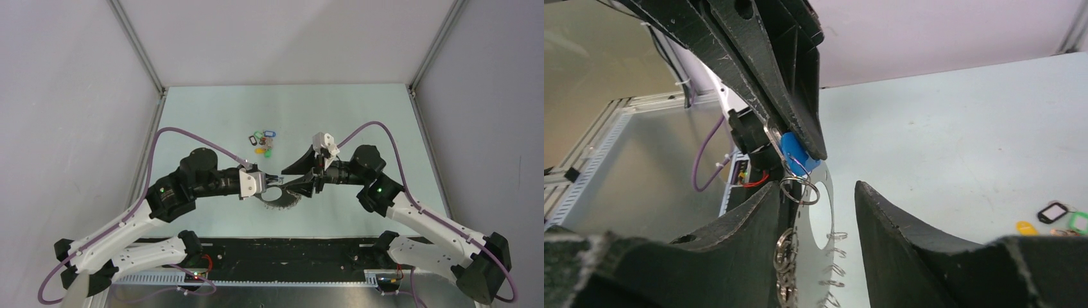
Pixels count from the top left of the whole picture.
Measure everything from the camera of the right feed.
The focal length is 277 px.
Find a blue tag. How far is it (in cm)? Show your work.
Location: (793, 149)
Opposite edges: (780, 140), (811, 171)
Size in the image = sqrt((811 - 780)^2 + (171 - 140)^2) = 44 px
True size: about 2.1 cm
Distance from the camera = focal length * true size / size in the image = 277 * 2.1 / 44 = 13.2 cm
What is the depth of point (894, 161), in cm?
53.0
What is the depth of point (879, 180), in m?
0.506
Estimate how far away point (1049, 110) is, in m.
0.557
